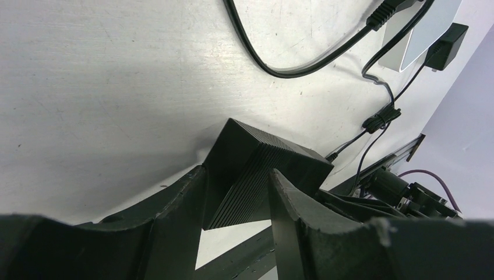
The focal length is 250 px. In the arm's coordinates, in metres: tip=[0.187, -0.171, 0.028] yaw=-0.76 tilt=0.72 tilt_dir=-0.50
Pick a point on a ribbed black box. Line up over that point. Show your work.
Ribbed black box: pixel (249, 151)
Where the gripper would land: (230, 166)
Gap right in the image ≈ 0.012 m
Gap up in the image ≈ 0.008 m
Image right, in the arm's axes = (cos(yaw), sin(yaw)) = (cos(-0.76), sin(-0.76)) = (0.725, -0.689)
Image up, in the arm's axes = (-sin(yaw), cos(yaw)) = (0.689, 0.725)
Move = gap right · image right + gap up · image up = 0.012 · (0.725, -0.689) + 0.008 · (0.689, 0.725) = (0.014, -0.002) m
Target = tip + move = (0.187, -0.171) + (0.014, -0.002) = (0.201, -0.173) m
Distance to move = √(0.014² + (-0.002)²) = 0.014 m
Lined up before moving (within 0.02 m)? 0.014 < 0.02, so yes
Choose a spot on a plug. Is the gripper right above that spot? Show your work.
Plug: pixel (443, 49)
Where the gripper would land: (230, 166)
Gap right in the image ≈ 0.344 m
Gap up in the image ≈ -0.011 m (as if seen from straight overhead; perspective puts the point's pixel above the landing spot)
Image right, in the arm's axes = (cos(yaw), sin(yaw)) = (cos(-0.76), sin(-0.76)) = (0.725, -0.689)
Image up, in the arm's axes = (-sin(yaw), cos(yaw)) = (0.689, 0.725)
Move = gap right · image right + gap up · image up = 0.344 · (0.725, -0.689) + (-0.011) · (0.689, 0.725) = (0.242, -0.245) m
Target = tip + move = (0.187, -0.171) + (0.242, -0.245) = (0.429, -0.416) m
Distance to move = √(0.242² + (-0.245)²) = 0.344 m
Lined up (within 0.02 m)? 0.344 ≥ 0.02, so no
